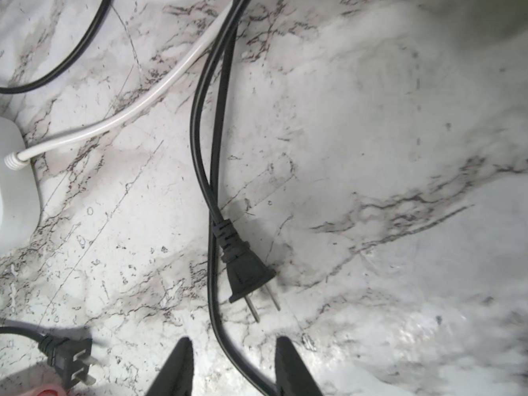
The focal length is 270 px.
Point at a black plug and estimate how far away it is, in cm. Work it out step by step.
Position in the image: (67, 352)
Edges: (48, 363), (91, 356)
Size in pixels = √((91 − 48)² + (363 − 356)²) = 44 px
True size ≈ 3.3 cm
Depth = focal length × true size / size in pixels = 270 × 3.3 / 44 = 20.2 cm
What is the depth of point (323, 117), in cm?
14.5
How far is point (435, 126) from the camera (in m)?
0.13
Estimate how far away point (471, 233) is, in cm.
12.5
